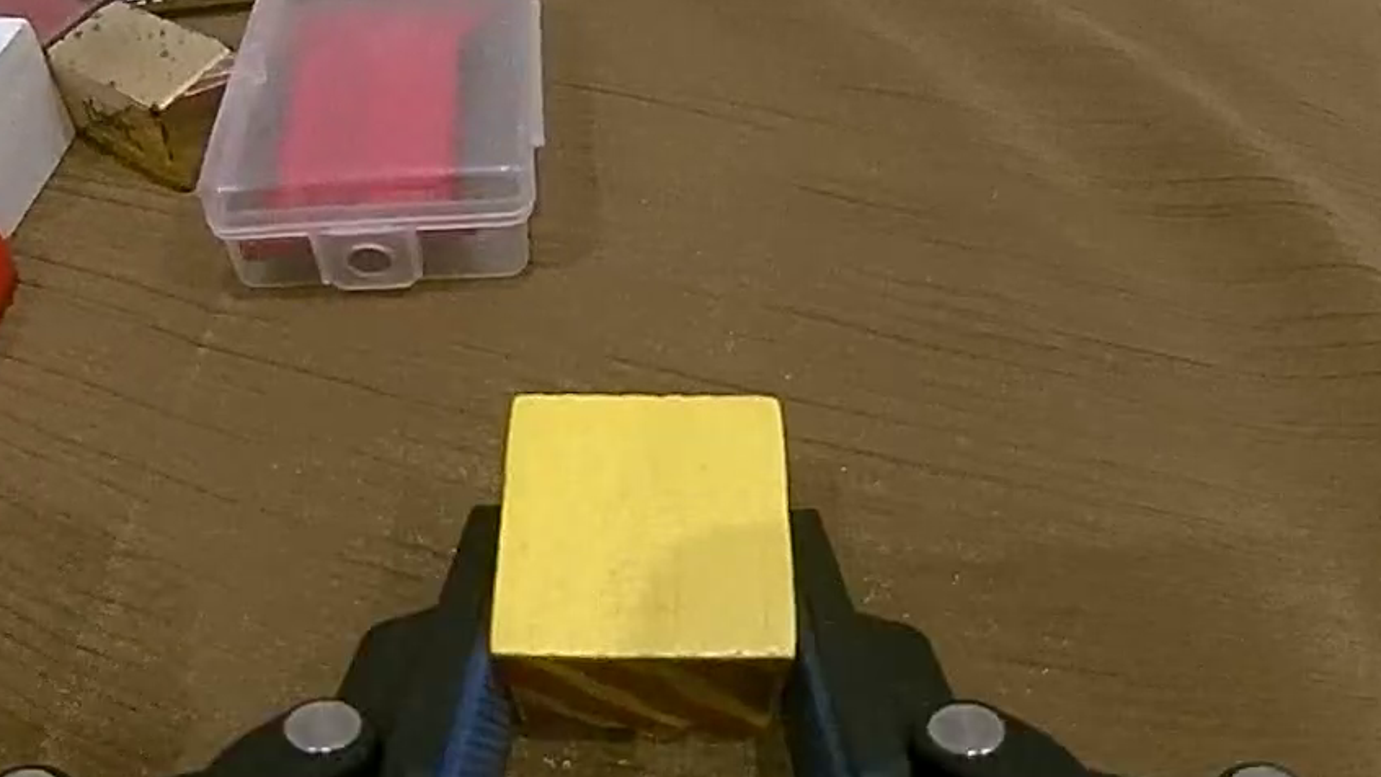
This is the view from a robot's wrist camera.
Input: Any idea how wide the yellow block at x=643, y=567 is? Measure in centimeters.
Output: 2.8cm
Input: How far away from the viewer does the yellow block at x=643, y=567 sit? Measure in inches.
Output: Roughly 3.7in from the viewpoint.
